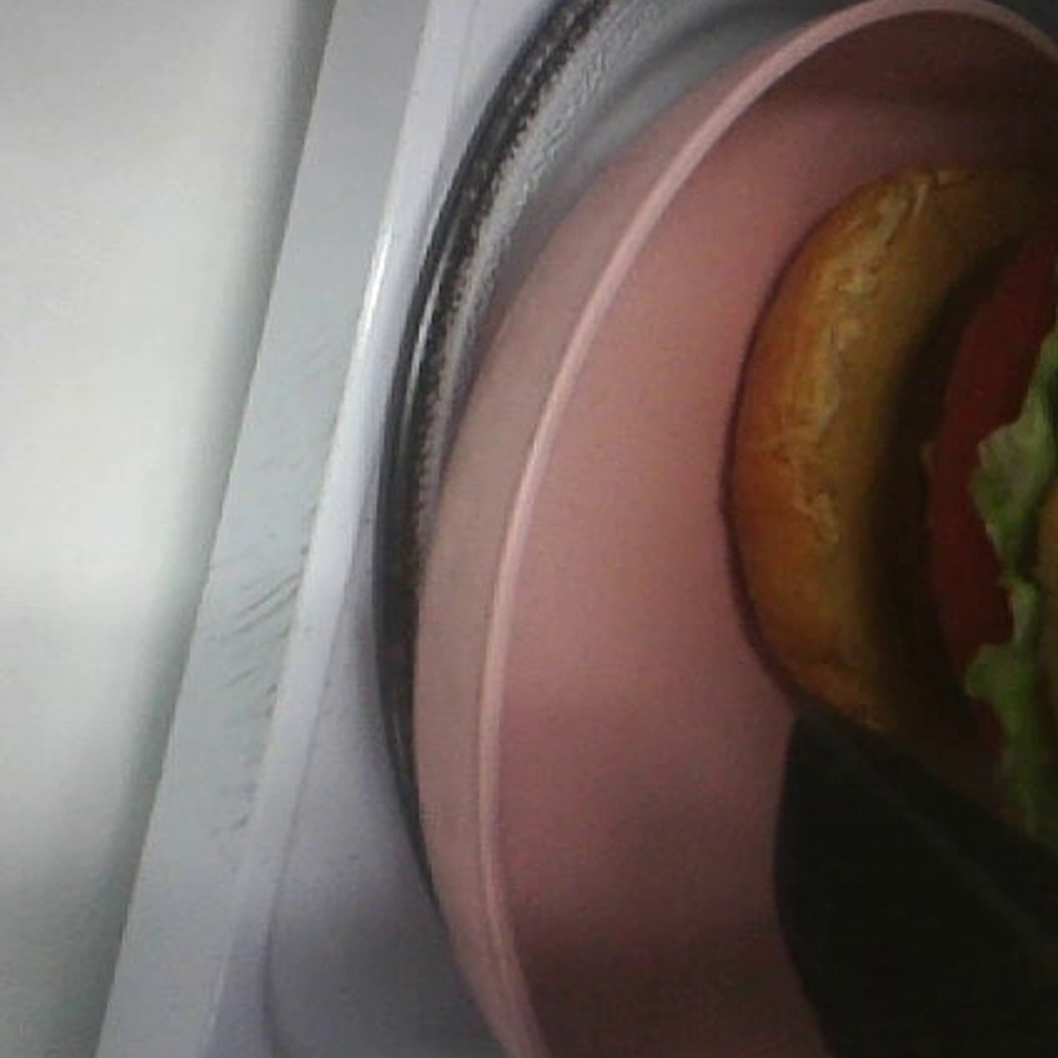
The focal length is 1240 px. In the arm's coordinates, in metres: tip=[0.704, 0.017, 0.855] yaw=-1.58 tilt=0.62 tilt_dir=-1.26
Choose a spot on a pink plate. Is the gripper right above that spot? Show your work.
Pink plate: at (605, 722)
Spot straight below the gripper: (2, 566)
Error right in the image ≈ 0.082 m
Error up in the image ≈ -0.026 m
Image right, in the arm's axes = (cos(yaw), sin(yaw)) = (cos(-1.58), sin(-1.58)) = (-0.009, -1.000)
Image up, in the arm's axes = (-sin(yaw), cos(yaw)) = (1.000, -0.009)
Move = error right × image right + error up × image up = 0.082 × (-0.009, -1.000) + (-0.026) × (1.000, -0.009) = (-0.027, -0.082) m
Goal = tip + move = (0.704, 0.017) + (-0.027, -0.082) = (0.677, -0.065) m
Distance to move = √((-0.027)² + (-0.082)²) = 0.086 m
Lined up (within 0.02 m)? 0.086 ≥ 0.02, so no
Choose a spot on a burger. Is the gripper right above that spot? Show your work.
Burger: at (954, 462)
Spot straight below the gripper: (2, 566)
Error right in the image ≈ 0.107 m
Error up in the image ≈ 0.023 m
Image right, in the arm's axes = (cos(yaw), sin(yaw)) = (cos(-1.58), sin(-1.58)) = (-0.009, -1.000)
Image up, in the arm's axes = (-sin(yaw), cos(yaw)) = (1.000, -0.009)
Move = error right × image right + error up × image up = 0.107 × (-0.009, -1.000) + 0.023 × (1.000, -0.009) = (0.022, -0.107) m
Goal = tip + move = (0.704, 0.017) + (0.022, -0.107) = (0.726, -0.090) m
Distance to move = √(0.022² + (-0.107)²) = 0.109 m
Lined up (within 0.02 m)? 0.109 ≥ 0.02, so no
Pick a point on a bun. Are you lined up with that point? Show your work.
Bun: at (847, 325)
Spot straight below the gripper: (2, 566)
Error right in the image ≈ 0.115 m
Error up in the image ≈ 0.041 m
Image right, in the arm's axes = (cos(yaw), sin(yaw)) = (cos(-1.58), sin(-1.58)) = (-0.009, -1.000)
Image up, in the arm's axes = (-sin(yaw), cos(yaw)) = (1.000, -0.009)
Move = error right × image right + error up × image up = 0.115 × (-0.009, -1.000) + 0.041 × (1.000, -0.009) = (0.040, -0.115) m
Goal = tip + move = (0.704, 0.017) + (0.040, -0.115) = (0.744, -0.098) m
Distance to move = √(0.040² + (-0.115)²) = 0.122 m
Lined up (within 0.02 m)? 0.122 ≥ 0.02, so no
